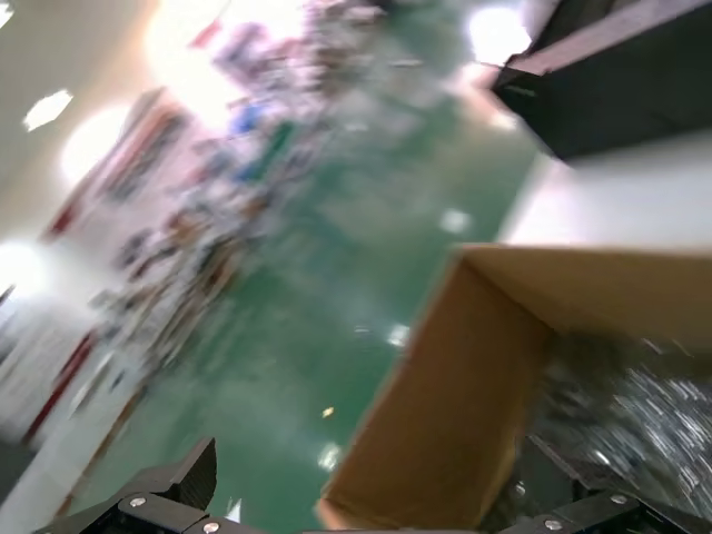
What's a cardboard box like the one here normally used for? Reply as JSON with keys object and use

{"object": "cardboard box", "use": "storing and shipping goods"}

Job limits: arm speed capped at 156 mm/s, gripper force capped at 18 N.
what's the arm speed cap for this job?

156 mm/s

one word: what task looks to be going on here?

Picking

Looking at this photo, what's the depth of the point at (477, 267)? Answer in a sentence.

The point at (477, 267) sits 380 mm from the camera.

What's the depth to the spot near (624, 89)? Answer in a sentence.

The camera is separated from the spot near (624, 89) by 429 mm.

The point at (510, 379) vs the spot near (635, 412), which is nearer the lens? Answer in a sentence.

Of the point at (510, 379) and the spot near (635, 412), the shallower in depth is the spot near (635, 412).

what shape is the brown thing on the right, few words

Rectangular, open-topped

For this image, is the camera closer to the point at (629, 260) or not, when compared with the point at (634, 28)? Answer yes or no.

yes

